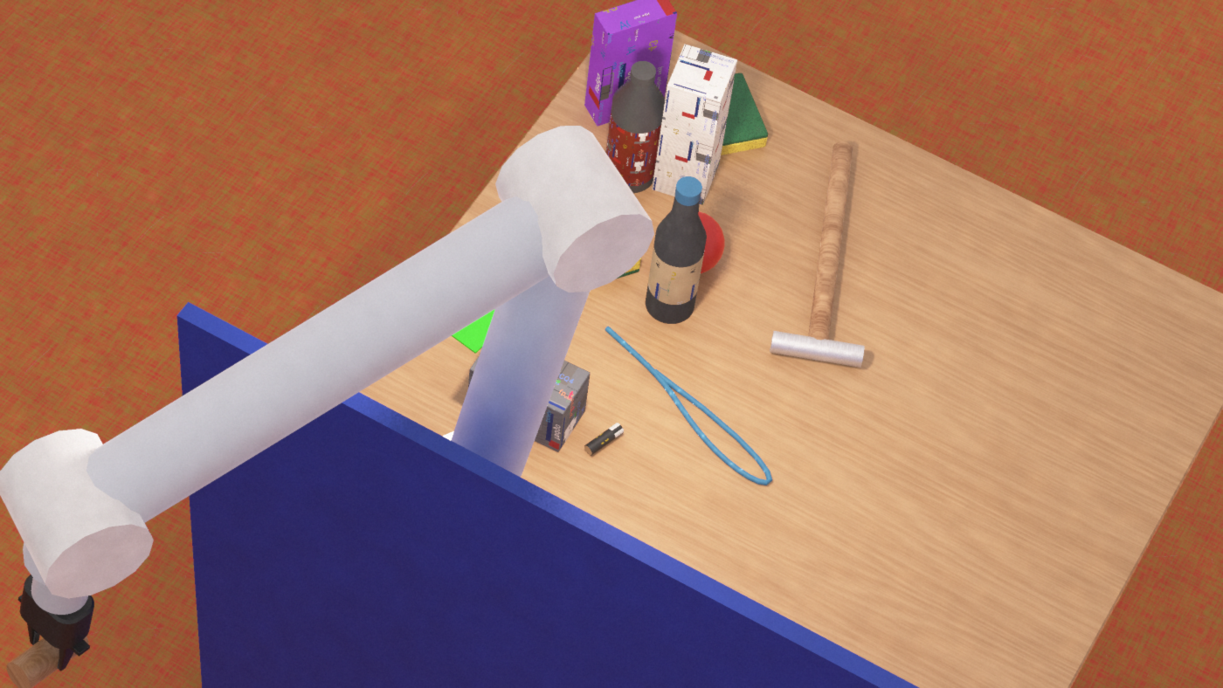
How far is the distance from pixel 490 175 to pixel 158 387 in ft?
2.066

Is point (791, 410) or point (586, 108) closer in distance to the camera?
point (791, 410)

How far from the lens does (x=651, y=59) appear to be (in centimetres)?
370.0

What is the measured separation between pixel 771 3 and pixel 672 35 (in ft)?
3.873

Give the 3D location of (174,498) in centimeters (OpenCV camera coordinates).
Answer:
(-41.6, 14.8, 284.2)

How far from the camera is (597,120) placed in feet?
12.319

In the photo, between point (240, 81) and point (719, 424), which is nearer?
point (719, 424)

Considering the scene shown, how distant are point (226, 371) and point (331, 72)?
188.0cm

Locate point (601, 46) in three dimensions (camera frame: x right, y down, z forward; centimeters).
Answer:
(-1.2, -36.4, 365.3)

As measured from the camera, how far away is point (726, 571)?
3.403m

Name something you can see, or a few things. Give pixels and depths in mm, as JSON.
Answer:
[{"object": "box", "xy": [626, 47], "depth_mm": 3656}, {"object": "battery", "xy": [604, 438], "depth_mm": 3477}]

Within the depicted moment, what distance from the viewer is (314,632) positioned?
335.9 cm

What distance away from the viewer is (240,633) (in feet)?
11.357

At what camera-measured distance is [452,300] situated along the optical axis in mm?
2836

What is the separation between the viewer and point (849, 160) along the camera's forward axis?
147.11 inches

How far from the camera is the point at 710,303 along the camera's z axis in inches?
142.45

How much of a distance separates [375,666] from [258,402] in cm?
60.6

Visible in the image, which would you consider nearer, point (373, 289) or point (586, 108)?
point (373, 289)
